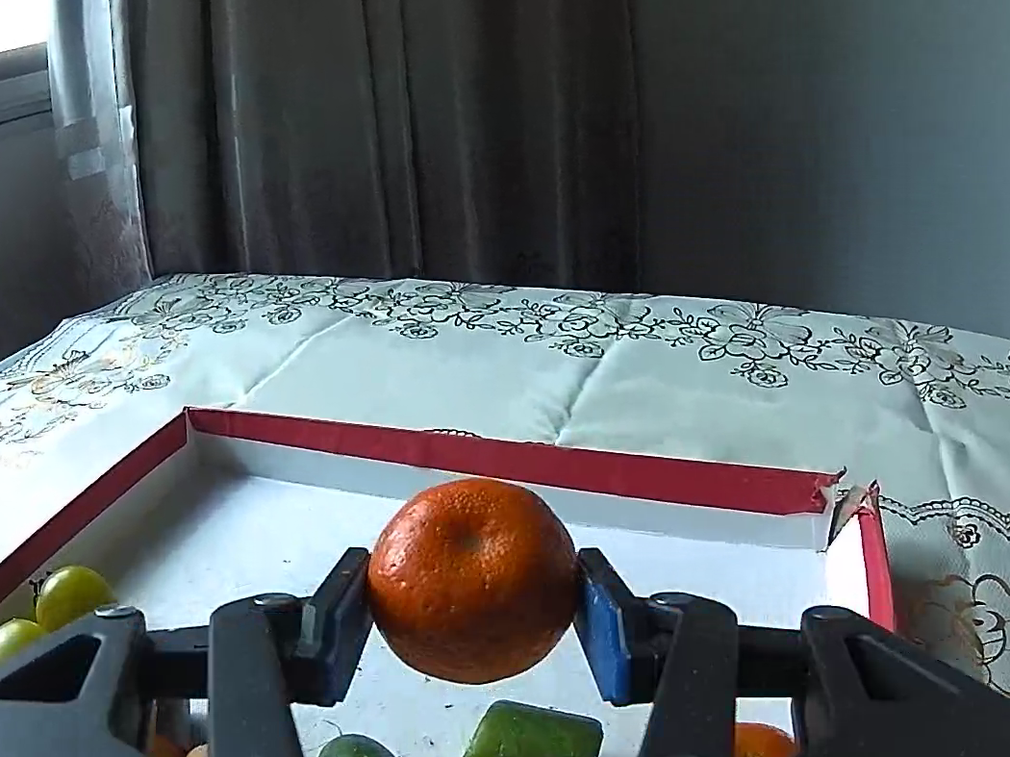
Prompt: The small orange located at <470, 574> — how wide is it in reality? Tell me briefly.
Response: The small orange located at <470, 574> measures 37 millimetres across.

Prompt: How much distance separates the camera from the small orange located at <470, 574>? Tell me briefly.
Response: The depth of the small orange located at <470, 574> is 120 millimetres.

